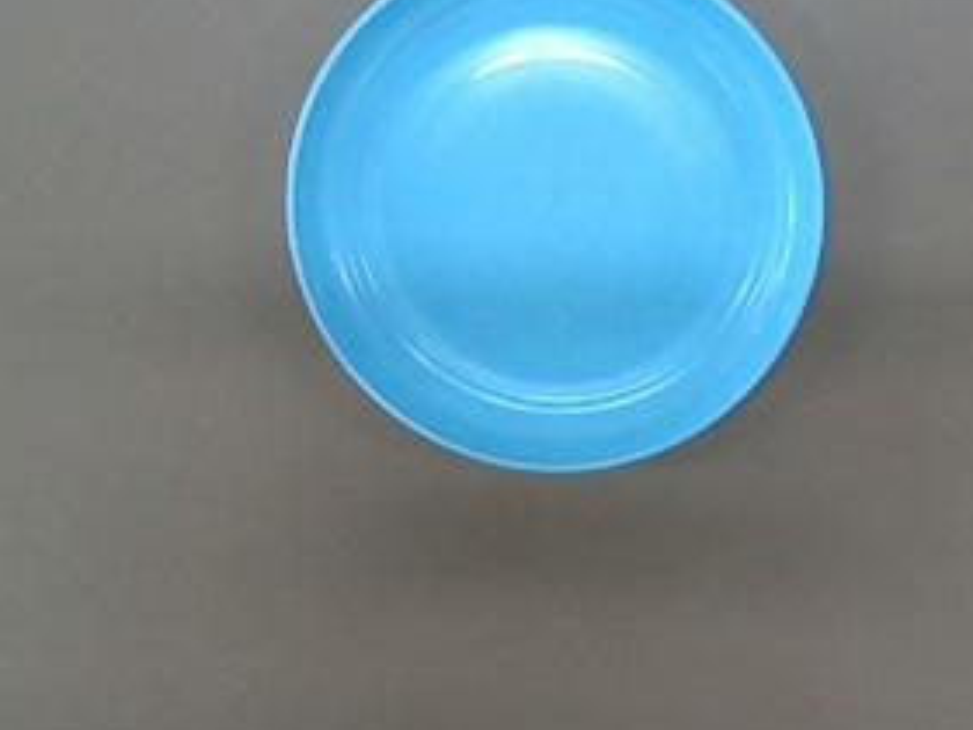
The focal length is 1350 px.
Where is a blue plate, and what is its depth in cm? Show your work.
Position in the image: (561, 206)
Opposite edges: (290, 205), (821, 205)
Span in pixels = 821 − 290 = 531 px
Physical span ≈ 19.5 cm
Distance = focal length × physical span ÷ span in pixels = 1350 × 19.5 ÷ 531 = 49.6 cm
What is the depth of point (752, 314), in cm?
50.9
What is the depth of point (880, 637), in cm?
55.9
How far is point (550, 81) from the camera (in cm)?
50.0
